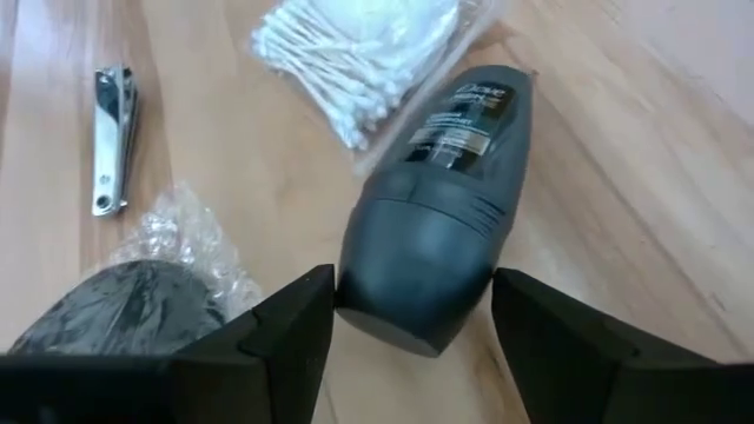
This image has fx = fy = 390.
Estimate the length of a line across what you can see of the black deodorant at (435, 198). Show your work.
Actual size ≈ 4.0 cm
Opposite edges: (373, 173), (509, 229)
Size in the image = √((509 − 373)² + (229 − 173)²) = 147 px
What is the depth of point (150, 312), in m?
0.136
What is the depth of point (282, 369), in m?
0.065
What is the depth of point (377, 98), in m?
0.157
